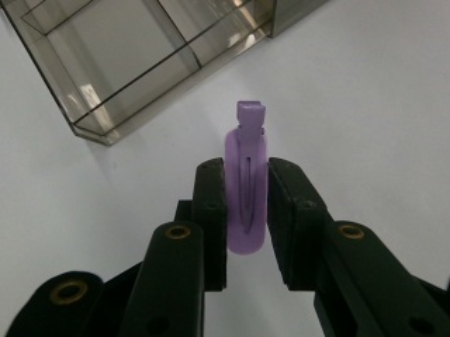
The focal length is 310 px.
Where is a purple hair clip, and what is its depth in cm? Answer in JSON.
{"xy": [246, 193], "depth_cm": 9.3}
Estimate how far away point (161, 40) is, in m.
0.17
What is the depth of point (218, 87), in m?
0.16
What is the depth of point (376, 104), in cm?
15.0
